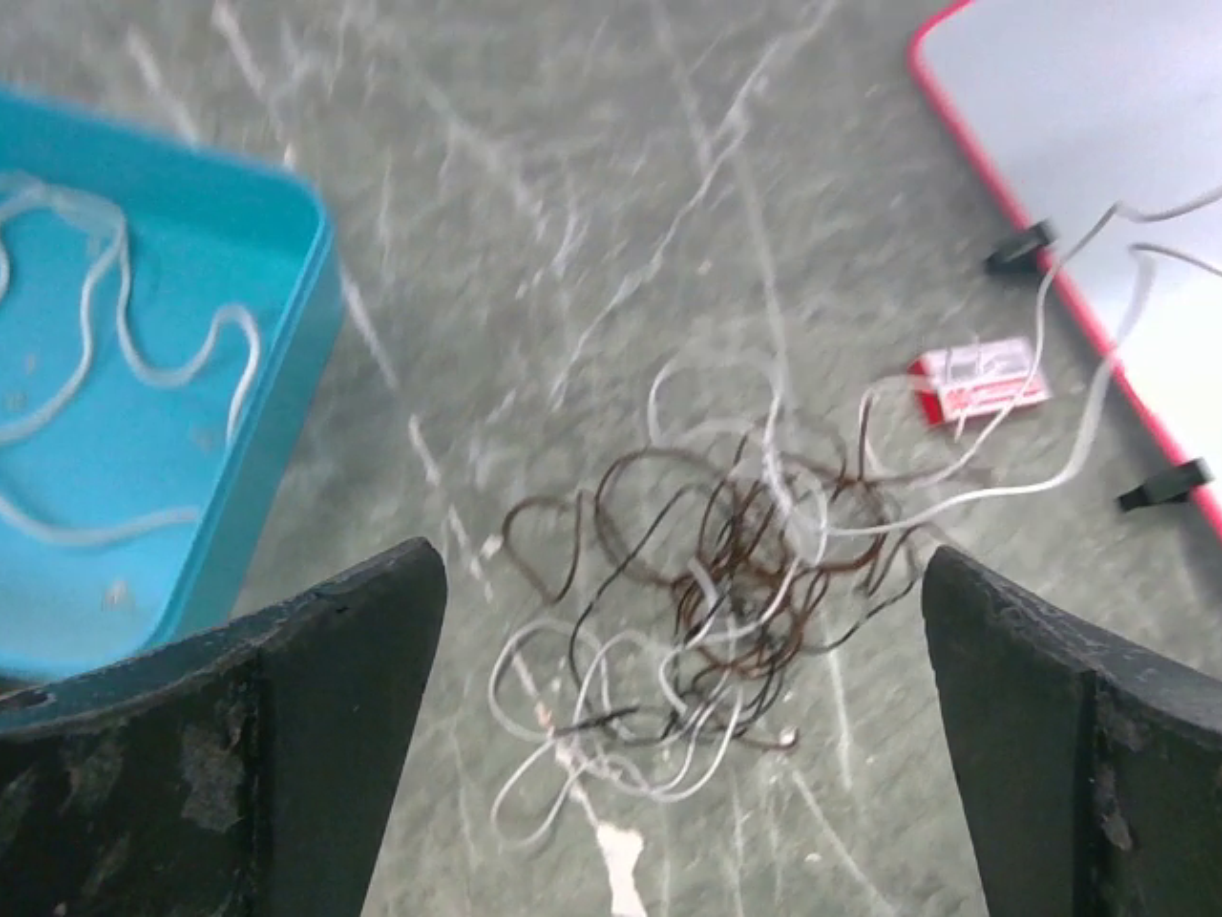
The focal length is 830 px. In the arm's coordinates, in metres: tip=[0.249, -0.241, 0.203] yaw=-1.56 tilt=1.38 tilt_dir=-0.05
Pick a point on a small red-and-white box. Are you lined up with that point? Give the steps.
Small red-and-white box: pixel (970, 373)
Where the gripper would land if lowered straight down: (538, 728)
Offset right in the image ≈ 0.195 m
Offset up in the image ≈ 0.184 m
Image right, in the arm's axes = (cos(yaw), sin(yaw)) = (cos(-1.56), sin(-1.56)) = (0.011, -1.000)
Image up, in the arm's axes = (-sin(yaw), cos(yaw)) = (1.000, 0.011)
Move = offset right · image right + offset up · image up = 0.195 · (0.011, -1.000) + 0.184 · (1.000, 0.011) = (0.186, -0.193) m
Target = tip + move = (0.249, -0.241) + (0.186, -0.193) = (0.435, -0.434) m
Distance to move = √(0.186² + (-0.193)²) = 0.268 m
Lined up (within 0.02 m)? 0.268 ≥ 0.02, so no
